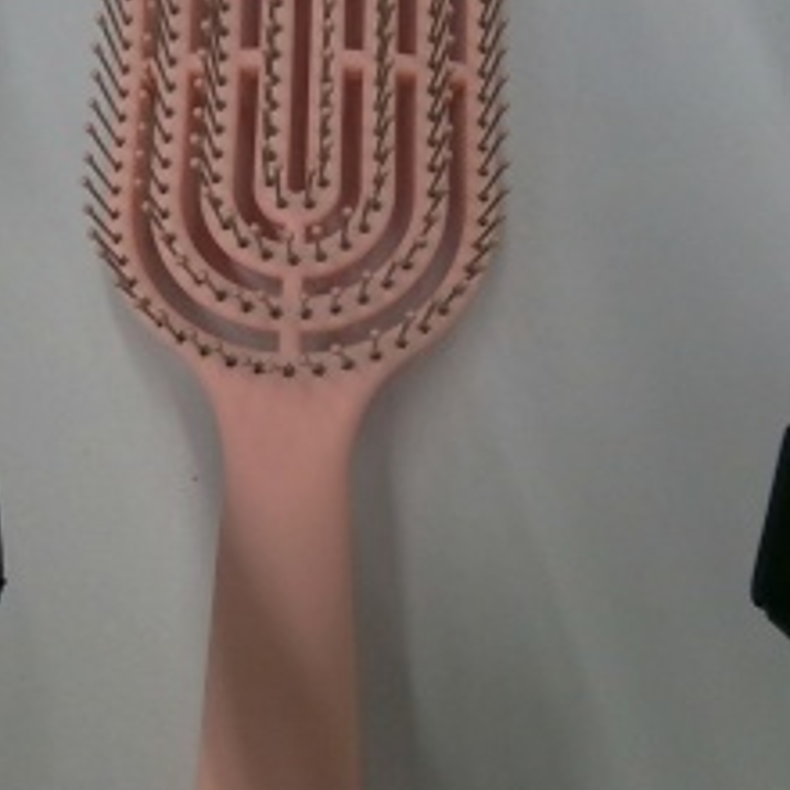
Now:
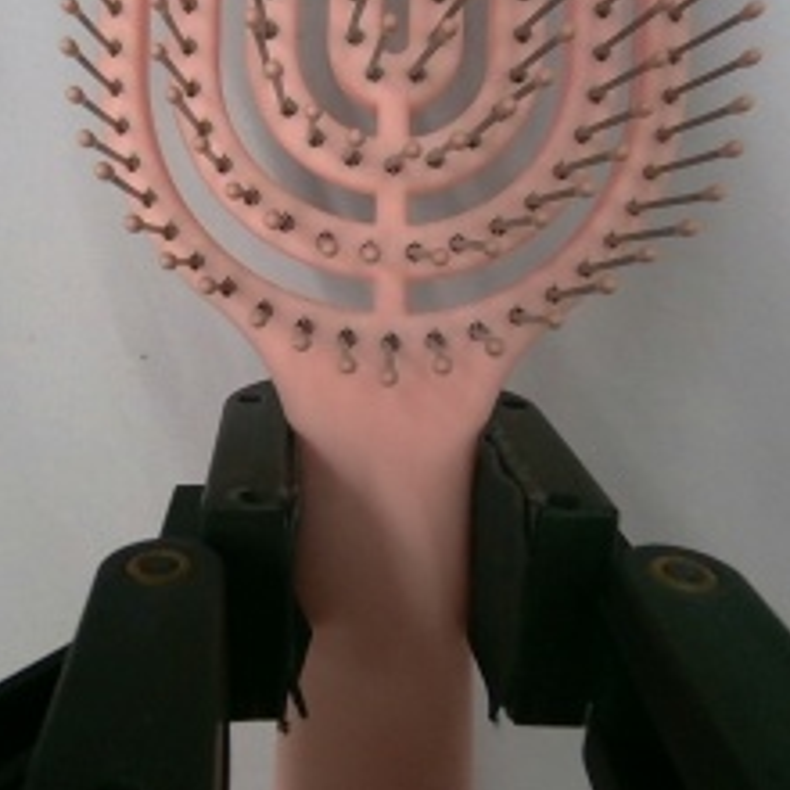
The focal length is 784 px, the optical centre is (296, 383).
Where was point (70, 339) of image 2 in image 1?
[122, 451]
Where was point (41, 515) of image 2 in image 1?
[79, 622]
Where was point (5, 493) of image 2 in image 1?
[45, 599]
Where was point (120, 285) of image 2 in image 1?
[174, 403]
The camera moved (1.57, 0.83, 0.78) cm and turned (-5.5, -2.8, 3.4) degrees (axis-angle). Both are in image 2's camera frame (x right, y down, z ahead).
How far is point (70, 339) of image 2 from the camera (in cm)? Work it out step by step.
Match in image 1: (122, 451)
Lens distortion: small
Corrected for the turn = (122, 451) rotated by (5.5, 2.8, -3.4) degrees = (165, 384)
Shift in x = 165 − 70 = 95 px
Pixels from centre = 165 − 296 = -131 px
Depth = (focal length × move right − pixels from centre × move ahead) ÷ shift = (784 × 1.57 − (-131) × 0.78) ÷ 95 = (1230.88 − (-102.18)) ÷ 95 = 1333.06 ÷ 95 = 14.0 cm
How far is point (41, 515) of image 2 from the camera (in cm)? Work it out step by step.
Match in image 1: (79, 622)
Lens distortion: small
Corrected for the turn = (79, 622) rotated by (5.5, 2.8, -3.4) degrees = (136, 550)
Shift in x = 136 − 41 = 95 px
Pixels from centre = 136 − 296 = -160 px
Depth = (focal length × move right − pixels from centre × move ahead) ÷ shift = (784 × 1.57 − (-160) × 0.78) ÷ 95 = (1230.88 − (-124.8)) ÷ 95 = 1355.68 ÷ 95 = 14.3 cm
